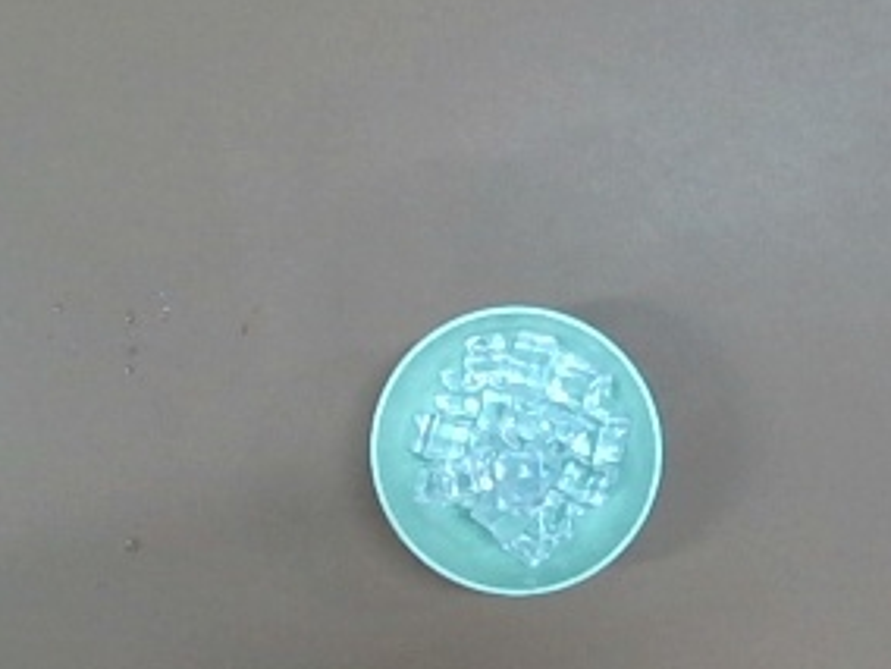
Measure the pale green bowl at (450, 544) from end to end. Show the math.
Real size ≈ 13.7 cm
Edge pixels: (516, 306), (516, 595)
Apparent size = 595 − 306 = 289 px
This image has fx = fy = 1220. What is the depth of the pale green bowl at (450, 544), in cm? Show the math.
Depth = focal length × real size / apparent size = 1220 × 13.7 / 289 = 57.8 cm
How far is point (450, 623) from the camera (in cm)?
62.2
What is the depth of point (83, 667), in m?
0.62
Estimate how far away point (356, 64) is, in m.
0.58
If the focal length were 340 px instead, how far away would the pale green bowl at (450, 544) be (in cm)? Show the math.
Depth = focal length × real size / apparent size = 340 × 13.7 / 289 = 16.1 cm
